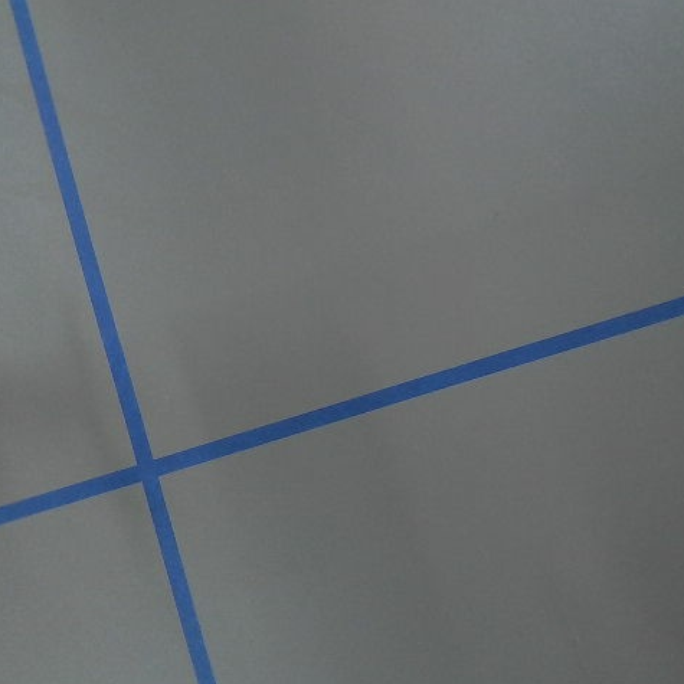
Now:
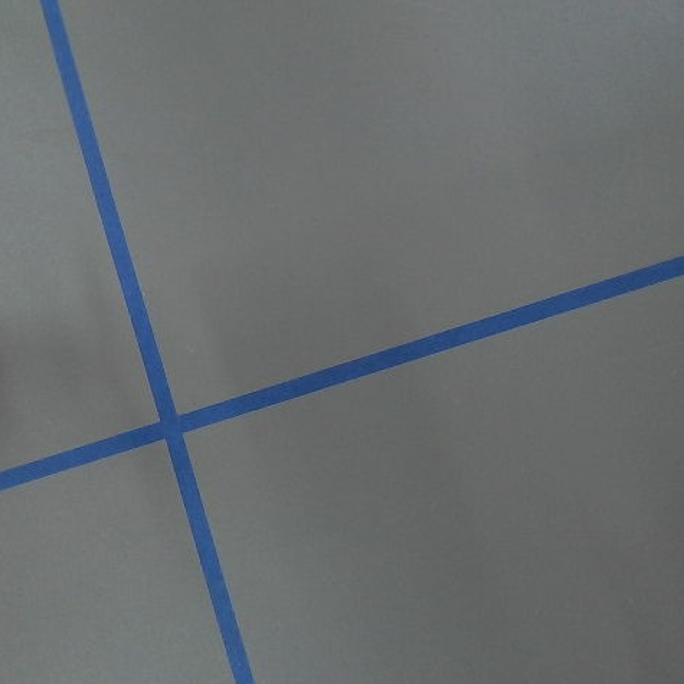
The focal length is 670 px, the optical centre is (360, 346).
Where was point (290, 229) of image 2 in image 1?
[262, 283]
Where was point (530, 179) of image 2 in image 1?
[490, 237]
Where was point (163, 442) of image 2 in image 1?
[140, 485]
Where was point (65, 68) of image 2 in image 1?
[49, 125]
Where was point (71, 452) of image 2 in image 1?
[52, 493]
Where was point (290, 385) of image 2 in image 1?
[260, 431]
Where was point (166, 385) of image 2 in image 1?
[143, 430]
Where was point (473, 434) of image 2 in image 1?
[433, 479]
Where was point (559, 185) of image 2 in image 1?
[517, 243]
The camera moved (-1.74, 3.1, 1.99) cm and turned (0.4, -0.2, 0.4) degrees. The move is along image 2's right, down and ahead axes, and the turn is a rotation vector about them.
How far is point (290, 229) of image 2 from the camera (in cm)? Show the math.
Match in image 1: (262, 283)
Lens distortion: small
Corrected for the turn = (262, 283) rotated by (-0.4, 0.2, -0.4) degrees = (264, 288)
Parallax in y = 288 - 229 = 59 px
Pixels from centre = 288 - 346 = -58 px
Depth = (focal length × move down - pixels from centre × move ahead) / parallax = (670 × 3.1 - (-58) × 1.99) / 59 = (2077 - (-115.42)) / 59 = 2192.42 / 59 = 37.2 cm
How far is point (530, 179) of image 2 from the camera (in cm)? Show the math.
Match in image 1: (490, 237)
Lens distortion: small
Corrected for the turn = (490, 237) rotated by (-0.4, 0.2, -0.4) degrees = (492, 241)
Parallax in y = 241 - 179 = 62 px
Pixels from centre = 241 - 346 = -105 px
Depth = (focal length × move down - pixels from centre × move ahead) / parallax = (670 × 3.1 - (-105) × 1.99) / 62 = (2077 - (-208.95)) / 62 = 2285.95 / 62 = 36.9 cm
